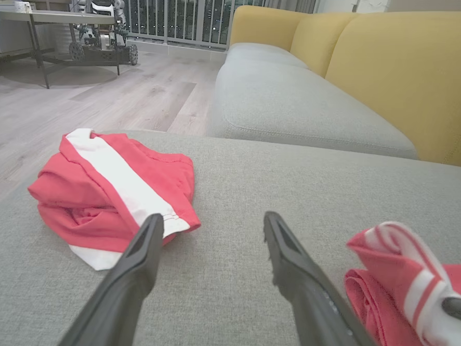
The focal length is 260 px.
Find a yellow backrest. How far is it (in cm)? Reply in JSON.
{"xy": [442, 69], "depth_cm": 66.7}
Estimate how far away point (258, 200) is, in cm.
30.9
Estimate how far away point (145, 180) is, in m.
0.260
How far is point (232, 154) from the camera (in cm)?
41.4
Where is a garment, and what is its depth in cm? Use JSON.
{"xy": [109, 182], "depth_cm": 23.7}
